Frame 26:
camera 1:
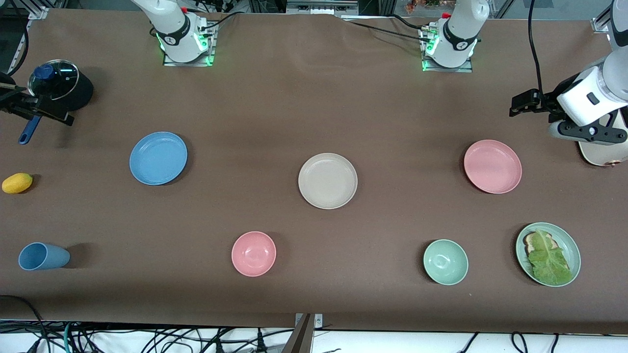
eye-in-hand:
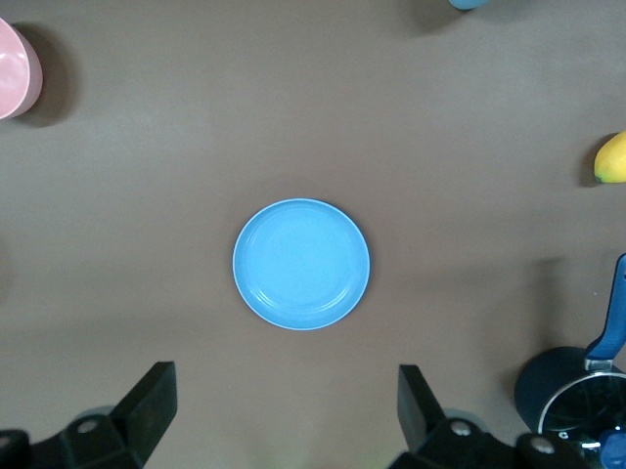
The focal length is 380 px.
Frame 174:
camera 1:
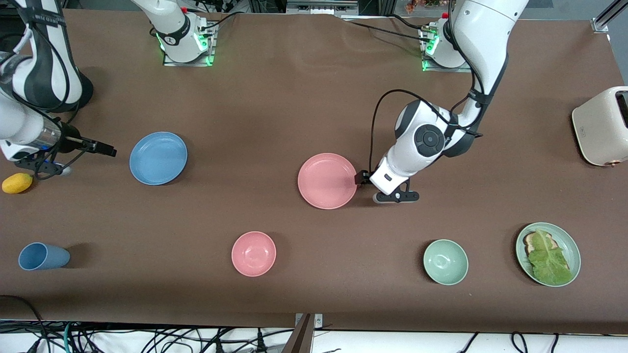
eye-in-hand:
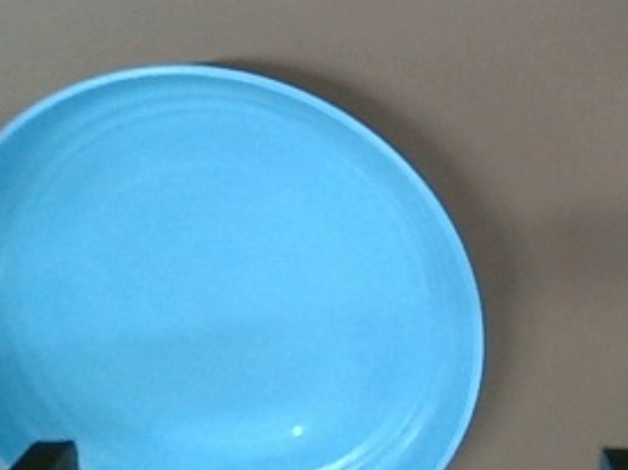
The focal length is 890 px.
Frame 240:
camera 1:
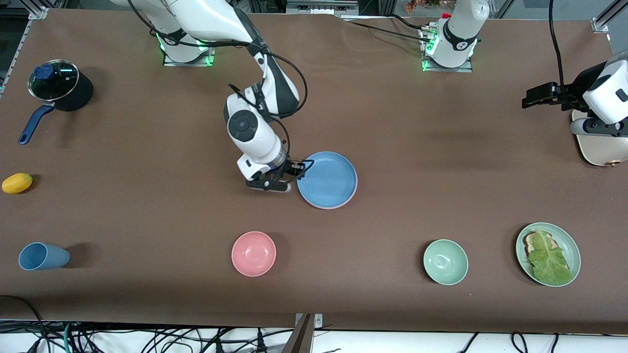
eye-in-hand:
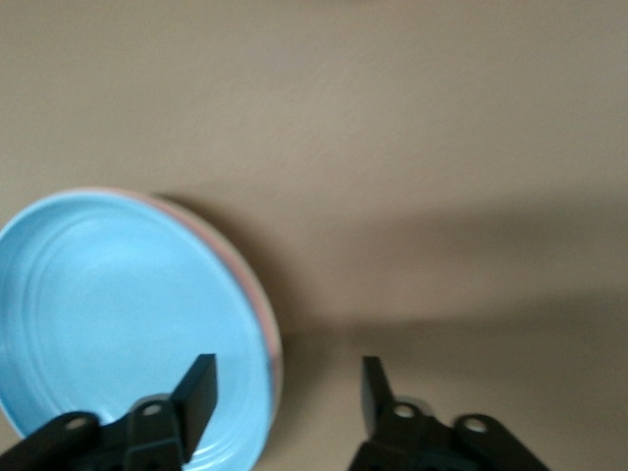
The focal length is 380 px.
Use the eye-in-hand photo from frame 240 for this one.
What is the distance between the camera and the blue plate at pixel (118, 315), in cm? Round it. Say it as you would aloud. twenty-five centimetres
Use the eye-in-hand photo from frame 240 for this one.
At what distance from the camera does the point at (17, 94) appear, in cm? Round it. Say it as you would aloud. twenty-five centimetres
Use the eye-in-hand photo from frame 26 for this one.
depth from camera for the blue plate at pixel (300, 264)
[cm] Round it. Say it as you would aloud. fifty-seven centimetres
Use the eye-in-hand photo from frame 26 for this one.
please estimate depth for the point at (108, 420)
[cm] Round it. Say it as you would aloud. eleven centimetres
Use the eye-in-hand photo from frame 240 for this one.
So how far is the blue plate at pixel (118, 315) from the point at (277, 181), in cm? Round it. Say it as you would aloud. fourteen centimetres
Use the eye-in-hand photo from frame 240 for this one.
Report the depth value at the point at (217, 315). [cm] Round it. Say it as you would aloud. twenty-three centimetres
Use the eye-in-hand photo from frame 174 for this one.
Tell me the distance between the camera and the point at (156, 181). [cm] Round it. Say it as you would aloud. thirty-three centimetres
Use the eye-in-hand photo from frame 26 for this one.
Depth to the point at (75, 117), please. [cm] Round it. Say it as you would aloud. fifty-four centimetres
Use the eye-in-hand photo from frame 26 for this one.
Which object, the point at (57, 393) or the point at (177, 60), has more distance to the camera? the point at (57, 393)
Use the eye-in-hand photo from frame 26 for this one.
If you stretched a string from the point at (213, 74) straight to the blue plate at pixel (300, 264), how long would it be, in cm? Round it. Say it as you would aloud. twenty-nine centimetres
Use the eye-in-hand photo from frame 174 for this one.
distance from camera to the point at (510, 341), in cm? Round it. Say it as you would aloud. thirty-four centimetres
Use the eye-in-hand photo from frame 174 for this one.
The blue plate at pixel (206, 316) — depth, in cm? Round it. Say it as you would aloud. thirty-four centimetres
